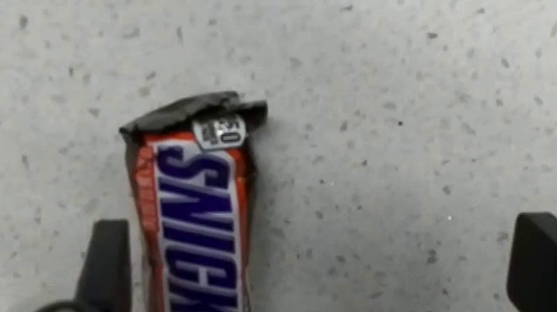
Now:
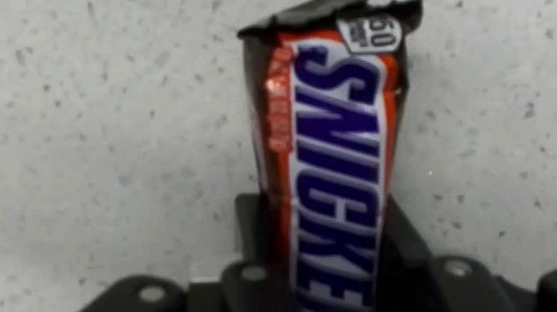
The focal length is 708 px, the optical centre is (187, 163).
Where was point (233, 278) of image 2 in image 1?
on the gripper
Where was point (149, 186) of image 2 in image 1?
out of view
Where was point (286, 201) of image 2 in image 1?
moved
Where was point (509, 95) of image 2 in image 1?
[413, 243]
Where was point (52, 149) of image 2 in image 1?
out of view
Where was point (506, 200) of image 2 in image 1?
out of view
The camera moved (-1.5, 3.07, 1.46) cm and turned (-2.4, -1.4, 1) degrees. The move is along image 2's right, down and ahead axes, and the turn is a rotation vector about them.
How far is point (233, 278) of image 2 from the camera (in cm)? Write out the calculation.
Match in image 1: it moves with the camera, so can't triangulate
Depth by eye ≈ 12.5 cm
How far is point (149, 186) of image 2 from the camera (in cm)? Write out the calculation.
Match in image 1: out of view, so can't triangulate
Depth by eye ≈ 19.0 cm
